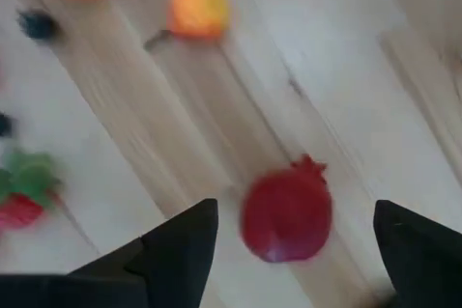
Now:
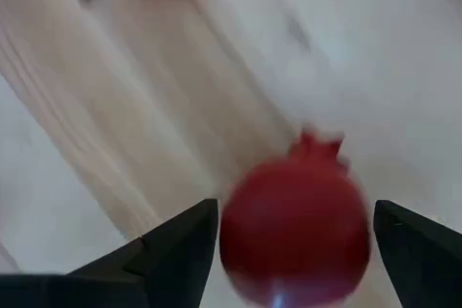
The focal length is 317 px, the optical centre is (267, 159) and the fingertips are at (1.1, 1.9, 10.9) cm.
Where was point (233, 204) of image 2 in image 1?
[248, 200]
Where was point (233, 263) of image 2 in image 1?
[246, 232]
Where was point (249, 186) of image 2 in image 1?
[260, 189]
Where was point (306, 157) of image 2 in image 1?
[301, 174]
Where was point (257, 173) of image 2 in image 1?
[266, 180]
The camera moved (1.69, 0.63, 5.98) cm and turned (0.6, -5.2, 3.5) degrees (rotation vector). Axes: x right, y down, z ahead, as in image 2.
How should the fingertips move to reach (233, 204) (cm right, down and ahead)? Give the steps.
In image 1: (248, 200)
Lens distortion: small
Without the rotation = (248, 200) rotated by (-0.6, 5.2, -3.5) degrees = (279, 204)
Shift in x = 279 - 233 = 46 px
Pixels from centre = 279 - 267 = 12 px
Depth = (focal length × move right - pixels from centre × move ahead) / shift = (317 × 1.69 - 12 × 5.98) / 46 = (535.73 - 71.76) / 46 = 463.97 / 46 = 10.1 cm
Right of the camera = (x - centre x) × depth / focal length = (233 - 267) × 10.1 / 317 = -1.1 cm
Down from the camera = (y - centre y) × depth / focal length = (204 - 159) × 10.1 / 317 = 1.4 cm
Offset = (right, down, depth) - fingertips = (-1.1, 1.4, 10.1) - (1.1, 1.9, 10.9) = (-2.2, -0.5, -0.8) cm
Between the fingers? maybe
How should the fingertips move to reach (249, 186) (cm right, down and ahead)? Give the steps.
In image 1: (260, 189)
Lens distortion: small
Without the rotation = (260, 189) rotated by (-0.6, 5.2, -3.5) degrees = (291, 192)
Shift in x = 291 - 249 = 42 px
Pixels from centre = 291 - 267 = 24 px
Depth = (focal length × move right - pixels from centre × move ahead) / shift = (317 × 1.69 - 24 × 5.98) / 42 = (535.73 - 143.52) / 42 = 392.21 / 42 = 9.3 cm
Right of the camera = (x - centre x) × depth / focal length = (249 - 267) × 9.3 / 317 = -0.5 cm
Down from the camera = (y - centre y) × depth / focal length = (186 - 159) × 9.3 / 317 = 0.8 cm
Offset = (right, down, depth) - fingertips = (-0.5, 0.8, 9.3) - (1.1, 1.9, 10.9) = (-1.6, -1.1, -1.6) cm
Between the fingers? maybe
